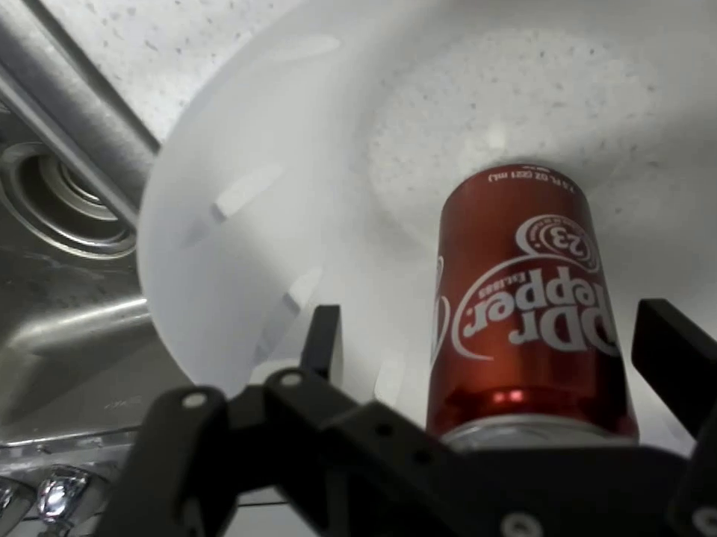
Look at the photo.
Operator: The spot at (340,189) is less than 0.31 m from camera, true? Format: JSON
Robot: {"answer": true}
Operator: I'd like the distance from the camera to the spot at (293,154). (in metres) Format: JSON
Robot: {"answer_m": 0.191}
Operator: What is the distance between the camera and the translucent whitish bowl near (224,223) in metres? Format: JSON
Robot: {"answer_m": 0.173}
Operator: Please identify which of the red can near (526,297) and the spot at (27,257) is nearest the camera. Format: JSON
Robot: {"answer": "red can near (526,297)"}
Operator: Which is nearer to us in this shot, the spot at (443,66) or the spot at (135,136)? Format: JSON
Robot: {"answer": "spot at (443,66)"}
Operator: Depth reading at the spot at (102,47) in metres? Format: JSON
Robot: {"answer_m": 0.195}
Operator: Checking: how far is the translucent whitish bowl near (224,223) from the red can near (526,297) in metres? Format: JSON
Robot: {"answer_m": 0.094}
